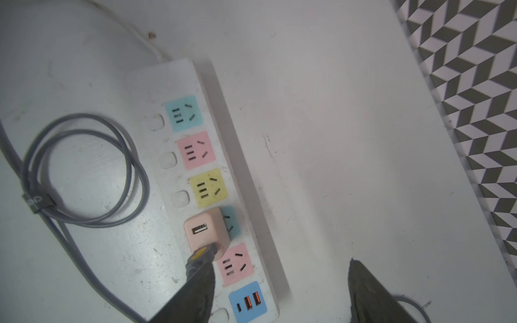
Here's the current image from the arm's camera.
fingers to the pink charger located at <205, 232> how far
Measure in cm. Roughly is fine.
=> 10 cm
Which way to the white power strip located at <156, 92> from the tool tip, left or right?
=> Left
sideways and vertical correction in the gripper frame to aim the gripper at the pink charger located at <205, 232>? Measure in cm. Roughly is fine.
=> Left: 6 cm / down: 4 cm
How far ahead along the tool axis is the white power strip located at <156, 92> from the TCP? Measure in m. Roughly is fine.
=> 0.16 m
